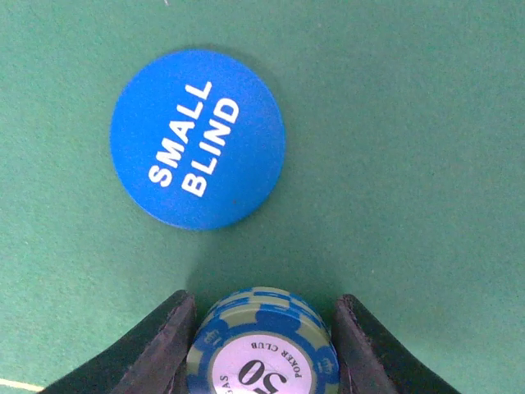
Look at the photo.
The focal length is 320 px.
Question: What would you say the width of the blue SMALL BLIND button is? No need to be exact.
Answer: 5 centimetres.

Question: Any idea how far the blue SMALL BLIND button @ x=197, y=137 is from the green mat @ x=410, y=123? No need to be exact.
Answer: 6 centimetres.

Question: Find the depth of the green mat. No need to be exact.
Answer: 9 centimetres.

